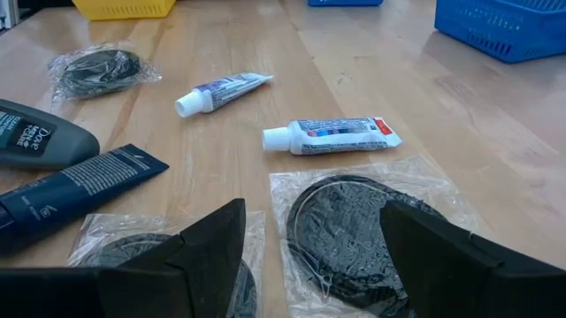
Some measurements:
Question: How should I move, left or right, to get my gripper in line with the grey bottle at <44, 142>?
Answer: left

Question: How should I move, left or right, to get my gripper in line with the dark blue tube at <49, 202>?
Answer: left

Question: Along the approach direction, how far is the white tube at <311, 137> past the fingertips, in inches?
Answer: 4.0

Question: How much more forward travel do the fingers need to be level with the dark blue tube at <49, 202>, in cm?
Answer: 4.4

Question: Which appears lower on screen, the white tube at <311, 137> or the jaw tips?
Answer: the jaw tips

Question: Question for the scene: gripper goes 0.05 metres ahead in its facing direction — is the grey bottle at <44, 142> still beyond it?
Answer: yes

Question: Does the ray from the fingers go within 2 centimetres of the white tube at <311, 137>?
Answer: yes

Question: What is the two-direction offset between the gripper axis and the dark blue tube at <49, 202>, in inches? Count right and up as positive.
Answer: (-5.5, -0.8)

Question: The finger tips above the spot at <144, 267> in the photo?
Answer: yes

